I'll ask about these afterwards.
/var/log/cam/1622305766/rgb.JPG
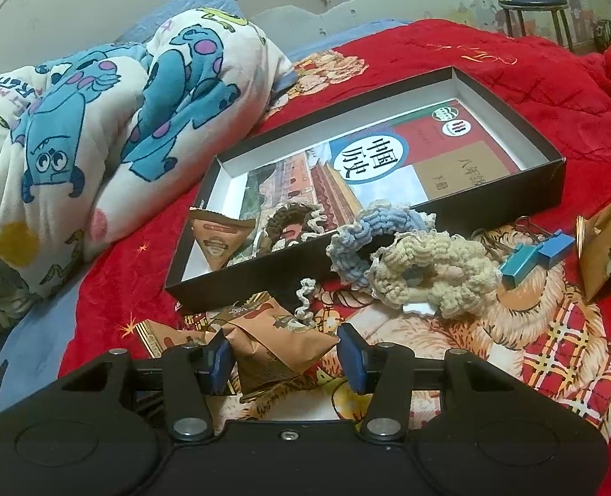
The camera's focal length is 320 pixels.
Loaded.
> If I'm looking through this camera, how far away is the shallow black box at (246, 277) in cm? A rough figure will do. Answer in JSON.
{"value_cm": 24}
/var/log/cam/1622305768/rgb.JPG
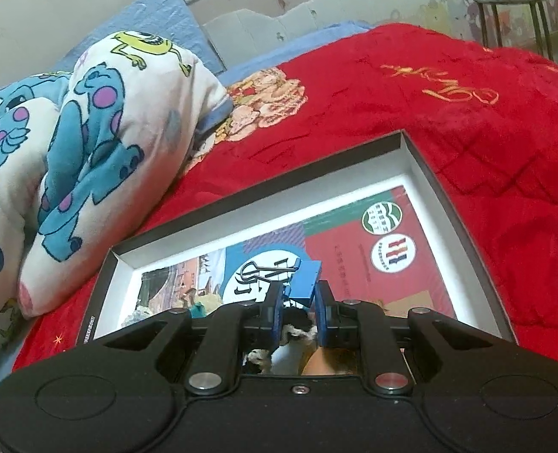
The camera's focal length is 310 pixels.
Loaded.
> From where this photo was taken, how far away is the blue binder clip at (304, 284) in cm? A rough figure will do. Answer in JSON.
{"value_cm": 14}
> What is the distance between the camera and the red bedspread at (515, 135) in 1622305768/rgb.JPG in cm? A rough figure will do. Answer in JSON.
{"value_cm": 18}
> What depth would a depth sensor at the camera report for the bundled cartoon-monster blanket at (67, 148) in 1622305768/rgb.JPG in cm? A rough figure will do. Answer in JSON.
{"value_cm": 34}
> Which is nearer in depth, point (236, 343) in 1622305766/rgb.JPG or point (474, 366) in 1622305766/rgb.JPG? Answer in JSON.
{"value": "point (474, 366) in 1622305766/rgb.JPG"}
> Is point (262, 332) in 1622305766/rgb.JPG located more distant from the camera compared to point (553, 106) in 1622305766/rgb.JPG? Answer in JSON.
{"value": false}
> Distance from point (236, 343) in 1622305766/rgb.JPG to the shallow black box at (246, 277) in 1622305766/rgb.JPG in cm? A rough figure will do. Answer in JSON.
{"value_cm": 12}
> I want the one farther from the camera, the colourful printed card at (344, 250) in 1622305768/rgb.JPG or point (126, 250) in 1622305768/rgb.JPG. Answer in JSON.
{"value": "point (126, 250) in 1622305768/rgb.JPG"}
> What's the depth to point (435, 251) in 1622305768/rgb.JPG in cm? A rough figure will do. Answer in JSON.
{"value_cm": 18}
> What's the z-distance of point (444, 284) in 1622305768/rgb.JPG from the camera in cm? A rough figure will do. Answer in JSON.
{"value_cm": 17}
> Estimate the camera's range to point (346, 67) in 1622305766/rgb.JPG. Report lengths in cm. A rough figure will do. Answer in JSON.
{"value_cm": 56}
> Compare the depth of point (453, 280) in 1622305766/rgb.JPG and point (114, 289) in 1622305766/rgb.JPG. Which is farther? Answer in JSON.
{"value": "point (114, 289) in 1622305766/rgb.JPG"}
